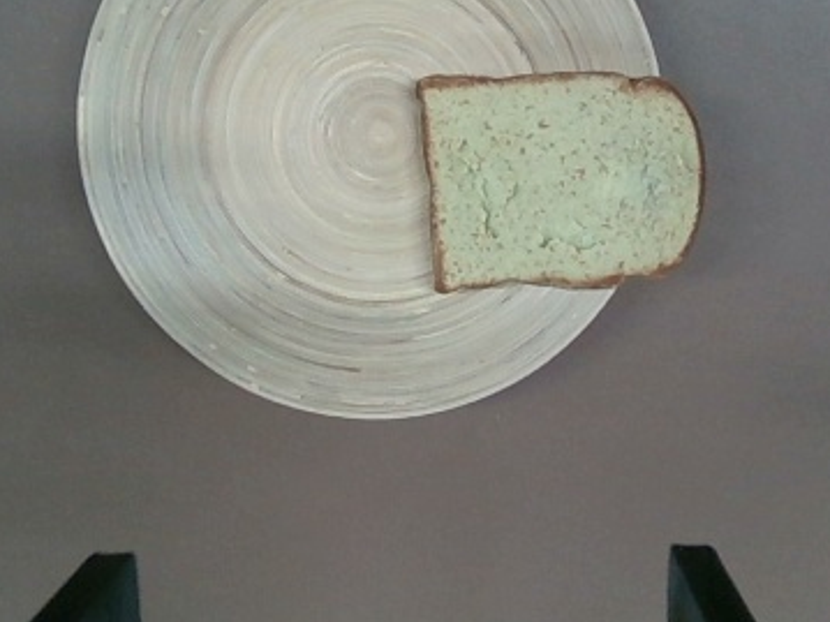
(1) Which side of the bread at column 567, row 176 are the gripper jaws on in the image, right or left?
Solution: left
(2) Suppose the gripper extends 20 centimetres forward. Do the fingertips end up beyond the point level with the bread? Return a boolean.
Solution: False
